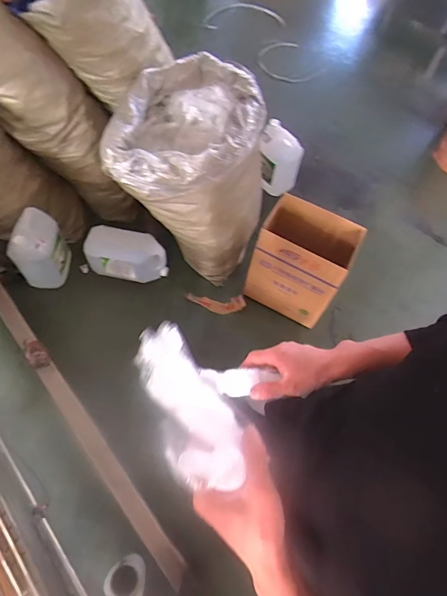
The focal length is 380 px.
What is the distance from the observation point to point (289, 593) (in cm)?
34.6

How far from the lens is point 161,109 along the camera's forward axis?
1525 mm

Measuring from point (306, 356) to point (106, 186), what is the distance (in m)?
1.462

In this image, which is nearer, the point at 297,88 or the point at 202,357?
the point at 202,357

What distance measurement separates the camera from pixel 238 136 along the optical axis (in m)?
1.328

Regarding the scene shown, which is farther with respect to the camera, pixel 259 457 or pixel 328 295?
pixel 328 295

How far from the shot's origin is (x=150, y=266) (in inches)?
65.32

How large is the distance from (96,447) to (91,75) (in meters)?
1.326

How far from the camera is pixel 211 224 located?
1.528 m

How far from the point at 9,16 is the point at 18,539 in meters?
1.531

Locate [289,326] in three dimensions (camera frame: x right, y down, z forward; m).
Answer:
(0.299, 0.131, 1.704)

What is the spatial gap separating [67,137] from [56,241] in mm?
418

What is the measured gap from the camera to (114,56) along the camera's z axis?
131.5 cm

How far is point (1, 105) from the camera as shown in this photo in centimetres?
130.3

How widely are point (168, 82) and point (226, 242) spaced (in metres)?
0.648

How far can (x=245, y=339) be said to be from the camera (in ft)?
5.571

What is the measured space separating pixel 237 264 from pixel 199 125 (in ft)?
2.046

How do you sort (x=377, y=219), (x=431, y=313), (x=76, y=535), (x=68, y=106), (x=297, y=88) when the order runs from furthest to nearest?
(x=297, y=88) → (x=377, y=219) → (x=431, y=313) → (x=68, y=106) → (x=76, y=535)

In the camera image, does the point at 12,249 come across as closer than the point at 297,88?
Yes

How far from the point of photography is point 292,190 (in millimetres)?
2065

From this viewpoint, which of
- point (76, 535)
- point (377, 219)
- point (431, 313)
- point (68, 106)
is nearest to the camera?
point (76, 535)

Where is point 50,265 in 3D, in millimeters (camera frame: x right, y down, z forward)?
(-736, -139, 1596)

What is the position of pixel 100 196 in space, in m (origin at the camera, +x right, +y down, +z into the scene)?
(-0.577, -0.478, 1.767)
